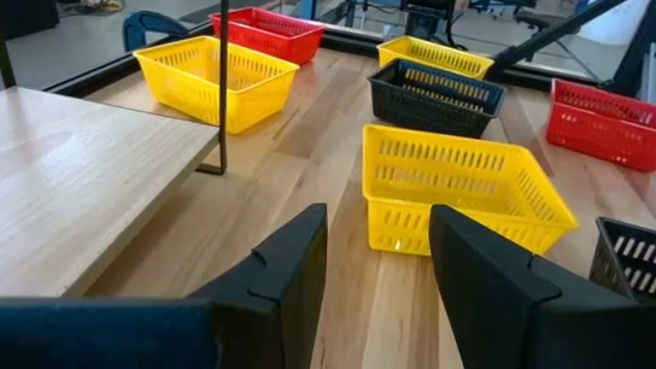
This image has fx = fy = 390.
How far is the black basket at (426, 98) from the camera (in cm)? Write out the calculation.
Real span ≈ 14.3 cm
Edge pixels: (371, 84), (494, 117)
Apparent span = sqrt((494 - 371)^2 + (117 - 84)^2) = 127 px
Depth = focal length * real span / apparent span = 390 * 14.3 / 127 = 43.9 cm
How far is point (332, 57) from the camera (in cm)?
68.3
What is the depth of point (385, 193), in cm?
36.2
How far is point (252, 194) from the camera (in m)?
0.336
